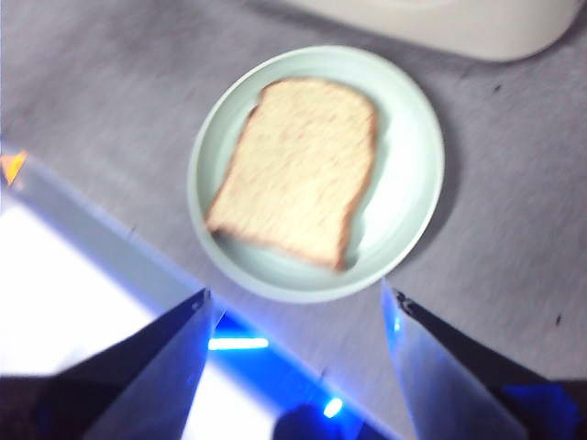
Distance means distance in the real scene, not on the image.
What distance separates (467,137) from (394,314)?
24.1 cm

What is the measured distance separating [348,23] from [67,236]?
33.1 centimetres

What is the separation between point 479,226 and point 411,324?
8.86 inches

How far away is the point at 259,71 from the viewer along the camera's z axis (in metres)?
0.34

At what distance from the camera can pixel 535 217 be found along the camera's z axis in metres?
0.28

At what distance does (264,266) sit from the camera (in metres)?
0.33

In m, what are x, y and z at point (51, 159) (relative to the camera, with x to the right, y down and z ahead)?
(-0.262, -0.063, 0.437)

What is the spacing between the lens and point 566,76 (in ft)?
0.93

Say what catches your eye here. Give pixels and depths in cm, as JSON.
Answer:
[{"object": "plate", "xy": [413, 175], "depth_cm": 30.2}]

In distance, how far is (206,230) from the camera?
335 mm

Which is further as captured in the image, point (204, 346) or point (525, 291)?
point (525, 291)

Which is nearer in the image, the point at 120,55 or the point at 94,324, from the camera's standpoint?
the point at 94,324

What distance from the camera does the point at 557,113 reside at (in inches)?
11.09

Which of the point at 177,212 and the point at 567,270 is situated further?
the point at 177,212

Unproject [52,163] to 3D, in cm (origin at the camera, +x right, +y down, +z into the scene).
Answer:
(-26.0, -5.8, 43.6)

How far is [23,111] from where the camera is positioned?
1.524 ft

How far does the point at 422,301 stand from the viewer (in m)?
0.29

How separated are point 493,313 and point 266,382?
9.31 inches
